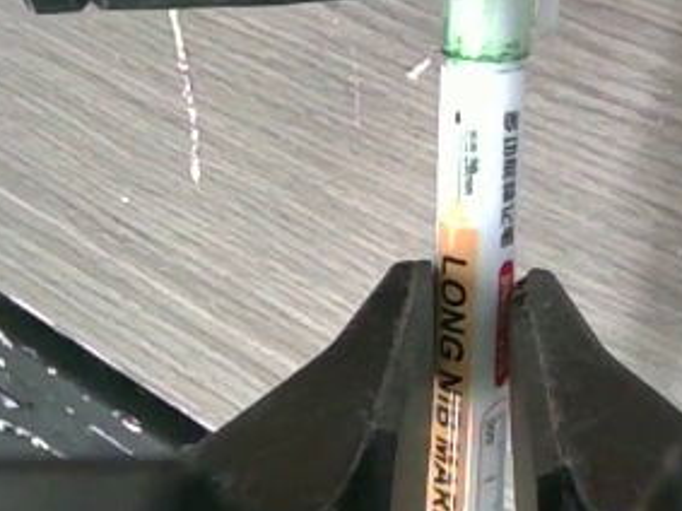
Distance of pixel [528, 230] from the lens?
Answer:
9.4 in
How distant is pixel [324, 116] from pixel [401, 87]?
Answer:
0.9 in
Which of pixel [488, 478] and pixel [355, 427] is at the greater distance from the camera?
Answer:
Pixel [488, 478]
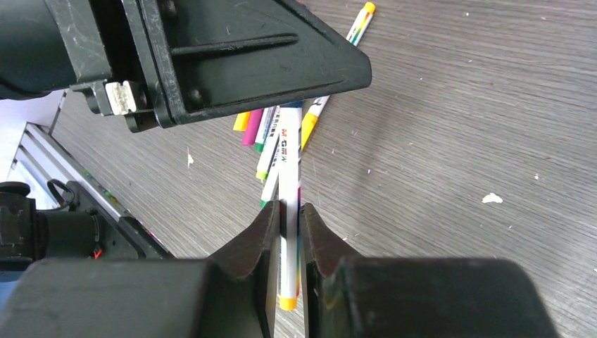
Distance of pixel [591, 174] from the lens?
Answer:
6.8 in
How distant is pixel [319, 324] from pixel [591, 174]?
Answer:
7.8 in
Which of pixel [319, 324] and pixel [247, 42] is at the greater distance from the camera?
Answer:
Pixel [247, 42]
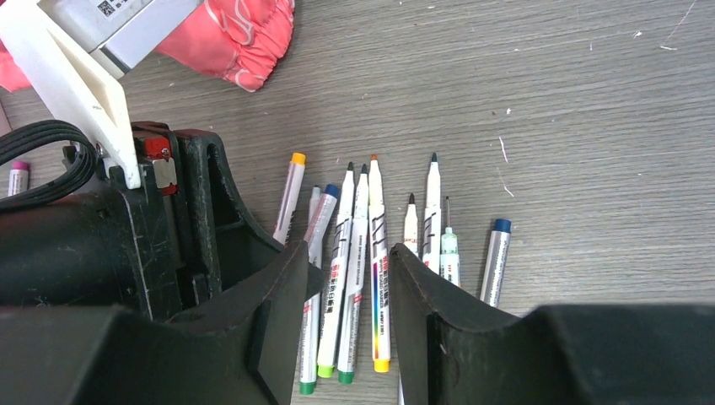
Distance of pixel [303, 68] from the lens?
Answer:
10.3 in
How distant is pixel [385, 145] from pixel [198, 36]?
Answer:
5.0 in
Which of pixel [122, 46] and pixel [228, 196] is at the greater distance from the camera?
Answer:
Pixel [228, 196]
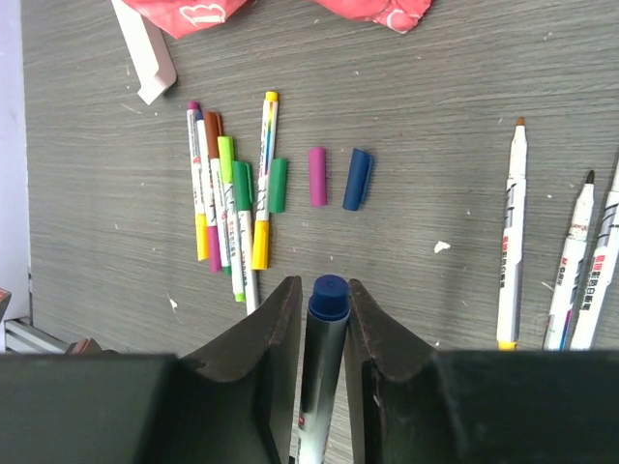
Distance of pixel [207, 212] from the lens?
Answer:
14.5 in
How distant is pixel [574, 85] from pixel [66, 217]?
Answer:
21.8 in
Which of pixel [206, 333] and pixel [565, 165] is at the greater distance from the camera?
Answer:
Pixel [206, 333]
